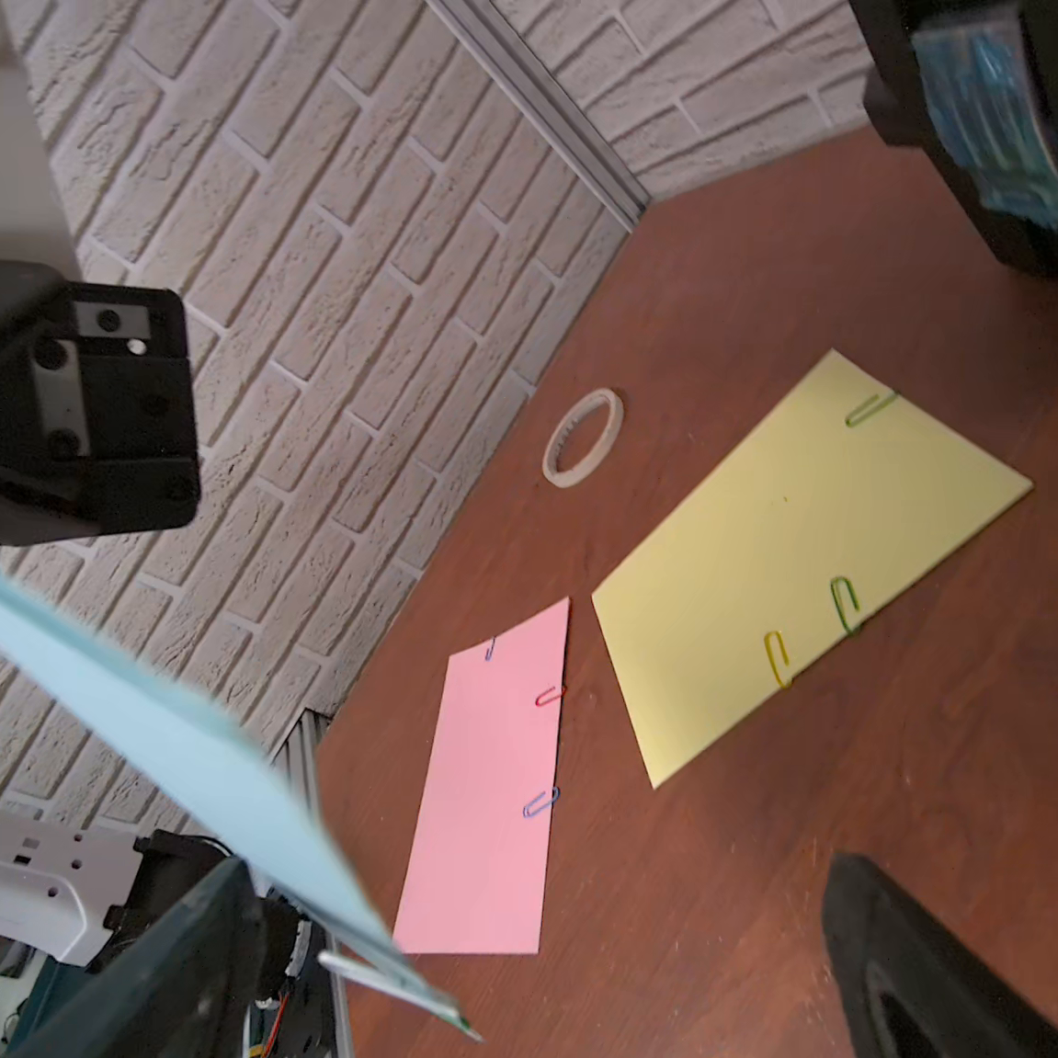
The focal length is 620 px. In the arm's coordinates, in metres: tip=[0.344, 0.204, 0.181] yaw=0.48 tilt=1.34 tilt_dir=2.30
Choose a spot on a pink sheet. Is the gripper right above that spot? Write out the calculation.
Pink sheet: at (493, 812)
Going straight down, the gripper lands at: (981, 1040)
Error right in the picture ≈ -0.242 m
Error up in the picture ≈ 0.133 m
Picture right, in the arm's axes = (cos(yaw), sin(yaw)) = (cos(0.48), sin(0.48)) = (0.887, 0.462)
Picture up, in the arm's axes = (-sin(yaw), cos(yaw)) = (-0.462, 0.887)
Move = error right * picture right + error up * picture up = -0.242 * (0.887, 0.462) + 0.133 * (-0.462, 0.887) = (-0.276, 0.006) m
Target = tip + move = (0.344, 0.204) + (-0.276, 0.006) = (0.068, 0.210) m
Length of the move = sqrt((-0.276)^2 + 0.006^2) = 0.276 m
Lined up (within 0.02 m)? 0.276 >= 0.02, so no
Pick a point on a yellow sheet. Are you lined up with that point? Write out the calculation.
Yellow sheet: at (794, 554)
Going straight down, the gripper lands at: (981, 1040)
Error right in the picture ≈ -0.006 m
Error up in the picture ≈ 0.185 m
Picture right, in the arm's axes = (cos(yaw), sin(yaw)) = (cos(0.48), sin(0.48)) = (0.887, 0.462)
Picture up, in the arm's axes = (-sin(yaw), cos(yaw)) = (-0.462, 0.887)
Move = error right * picture right + error up * picture up = -0.006 * (0.887, 0.462) + 0.185 * (-0.462, 0.887) = (-0.091, 0.161) m
Target = tip + move = (0.344, 0.204) + (-0.091, 0.161) = (0.253, 0.365) m
Length of the move = sqrt((-0.091)^2 + 0.161^2) = 0.185 m
Lined up (within 0.02 m)? 0.185 >= 0.02, so no
